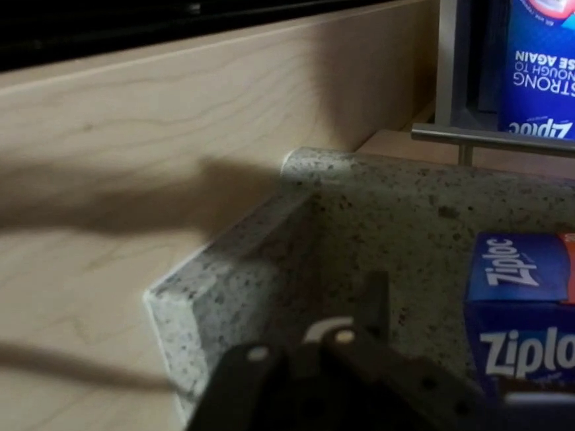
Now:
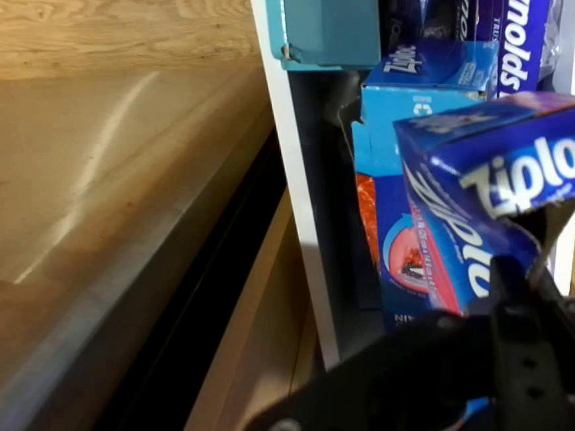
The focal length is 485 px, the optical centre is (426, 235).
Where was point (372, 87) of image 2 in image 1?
out of view
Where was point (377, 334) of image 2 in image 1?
[491, 129]
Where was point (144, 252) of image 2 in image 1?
out of view
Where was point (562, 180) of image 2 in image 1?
moved
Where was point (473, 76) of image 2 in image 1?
out of view
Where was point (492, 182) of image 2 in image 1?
moved
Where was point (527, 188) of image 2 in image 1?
moved
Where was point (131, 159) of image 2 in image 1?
out of view
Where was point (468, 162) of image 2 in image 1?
moved
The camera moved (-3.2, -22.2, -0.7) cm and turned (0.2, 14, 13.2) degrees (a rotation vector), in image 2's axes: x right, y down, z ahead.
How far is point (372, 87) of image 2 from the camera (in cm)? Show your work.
In image 1: out of view, so can't triangulate
Estimated depth ≈ 30.4 cm
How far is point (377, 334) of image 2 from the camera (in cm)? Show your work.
In image 1: (491, 129)
Lens distortion: small
With the camera's turn undone = (491, 129) rotated by (-0.2, -14, -13.2) degrees = (347, 132)
Shift in y = 132 - 334 = -202 px
Pixels from centre = 132 - 235 = -103 px
Depth = (focal length * move down - pixels from centre * move ahead) / shift = (485 * (-22.2) - (-103) * (-0.7)) / (-202) = (-10767 - 72.1) / (-202) = -10839.1 / (-202) = 53.7 cm
